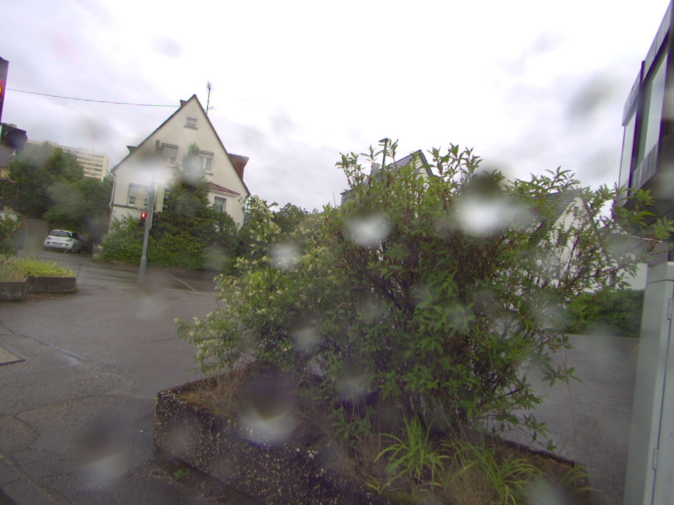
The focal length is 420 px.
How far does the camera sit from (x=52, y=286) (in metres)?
8.07

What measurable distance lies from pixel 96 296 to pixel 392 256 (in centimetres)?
876

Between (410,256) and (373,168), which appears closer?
(410,256)

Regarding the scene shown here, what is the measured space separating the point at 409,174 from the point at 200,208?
2409 centimetres

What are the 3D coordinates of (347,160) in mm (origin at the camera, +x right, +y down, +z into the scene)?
(59, -524, 2484)

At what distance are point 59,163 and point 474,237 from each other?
43.8 m

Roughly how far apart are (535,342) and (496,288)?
49cm

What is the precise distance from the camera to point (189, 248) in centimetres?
2402

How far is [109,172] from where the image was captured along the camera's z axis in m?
31.0

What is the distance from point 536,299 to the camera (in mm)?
2354

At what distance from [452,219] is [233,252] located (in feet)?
79.7

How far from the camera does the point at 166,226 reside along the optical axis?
24.0 meters

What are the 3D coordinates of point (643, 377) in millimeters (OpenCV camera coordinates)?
(4791, 1894, 6644)

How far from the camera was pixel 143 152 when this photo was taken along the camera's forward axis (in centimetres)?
2622

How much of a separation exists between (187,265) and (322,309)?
23.0m

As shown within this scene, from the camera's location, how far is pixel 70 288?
8.37 m

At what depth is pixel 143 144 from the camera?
26.3 m

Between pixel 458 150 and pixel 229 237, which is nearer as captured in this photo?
pixel 458 150

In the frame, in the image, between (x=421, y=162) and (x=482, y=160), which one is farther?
(x=421, y=162)

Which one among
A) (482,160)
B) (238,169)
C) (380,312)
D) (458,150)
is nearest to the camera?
(458,150)

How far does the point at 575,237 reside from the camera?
7.39ft

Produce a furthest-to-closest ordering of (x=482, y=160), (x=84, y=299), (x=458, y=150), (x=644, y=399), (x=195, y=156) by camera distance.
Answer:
(x=195, y=156) → (x=84, y=299) → (x=644, y=399) → (x=482, y=160) → (x=458, y=150)

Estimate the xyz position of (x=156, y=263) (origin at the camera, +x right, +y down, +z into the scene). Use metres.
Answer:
(-10.45, 0.60, 23.60)
